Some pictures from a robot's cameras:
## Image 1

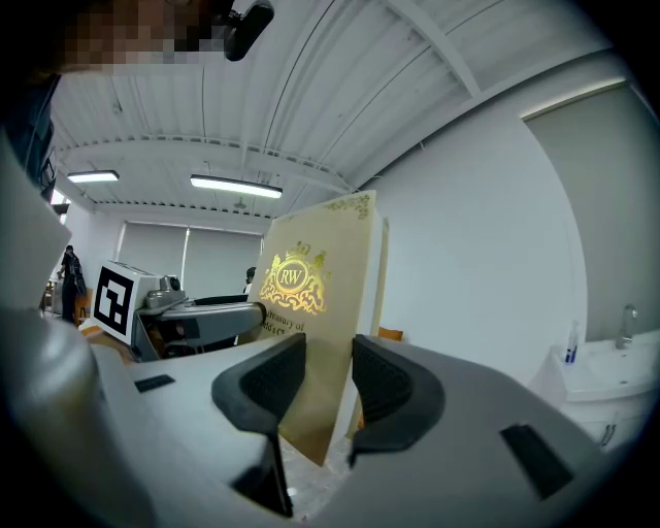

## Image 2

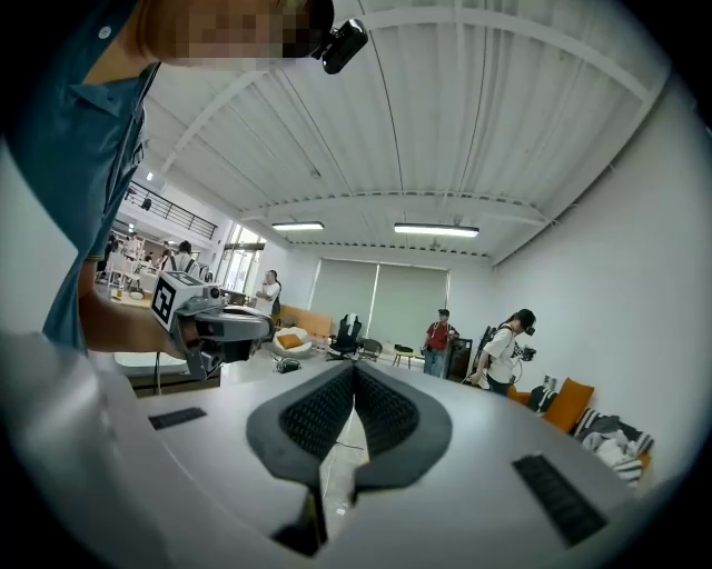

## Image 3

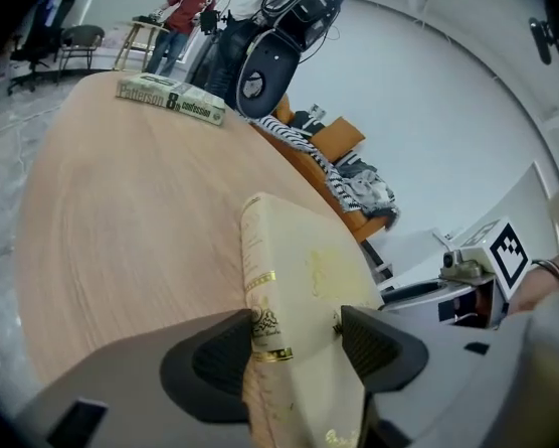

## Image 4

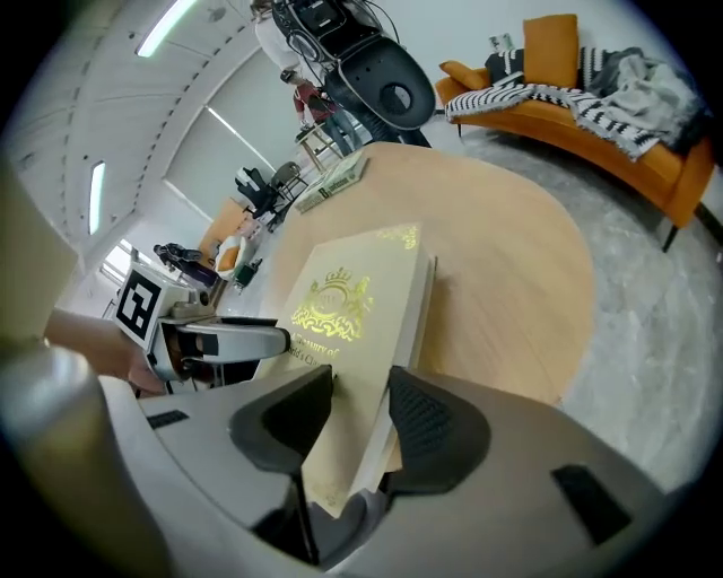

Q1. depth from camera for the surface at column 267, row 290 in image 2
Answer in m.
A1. The surface at column 267, row 290 in image 2 sits about 2.95 m away.

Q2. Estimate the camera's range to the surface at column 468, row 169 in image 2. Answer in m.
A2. It's roughly 1.37 m from the lens.

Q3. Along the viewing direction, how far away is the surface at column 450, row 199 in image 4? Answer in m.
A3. Depth: 0.19 m.

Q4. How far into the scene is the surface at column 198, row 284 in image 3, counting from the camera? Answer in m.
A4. Depth: 0.11 m.

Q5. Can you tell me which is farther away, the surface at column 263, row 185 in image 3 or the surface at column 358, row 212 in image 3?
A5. It's the surface at column 358, row 212 in image 3.

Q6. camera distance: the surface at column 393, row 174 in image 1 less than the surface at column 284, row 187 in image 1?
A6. yes

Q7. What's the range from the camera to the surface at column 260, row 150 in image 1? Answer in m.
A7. Around 1.49 m.

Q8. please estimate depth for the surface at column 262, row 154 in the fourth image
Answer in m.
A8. Its depth is about 2.25 m.

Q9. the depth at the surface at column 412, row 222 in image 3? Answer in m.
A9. I'd estimate 1.25 m.

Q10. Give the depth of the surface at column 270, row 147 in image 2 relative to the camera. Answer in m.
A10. Depth: 1.48 m.

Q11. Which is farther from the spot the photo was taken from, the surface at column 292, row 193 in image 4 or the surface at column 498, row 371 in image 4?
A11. The surface at column 292, row 193 in image 4, it's more distant.

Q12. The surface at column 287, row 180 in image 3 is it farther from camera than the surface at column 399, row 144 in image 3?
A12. no

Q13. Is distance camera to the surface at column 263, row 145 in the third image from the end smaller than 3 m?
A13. yes

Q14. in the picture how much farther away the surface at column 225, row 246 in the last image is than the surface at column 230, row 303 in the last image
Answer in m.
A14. About 0.38 m further away.

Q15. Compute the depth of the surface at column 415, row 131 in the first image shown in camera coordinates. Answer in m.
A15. Around 1.15 m.

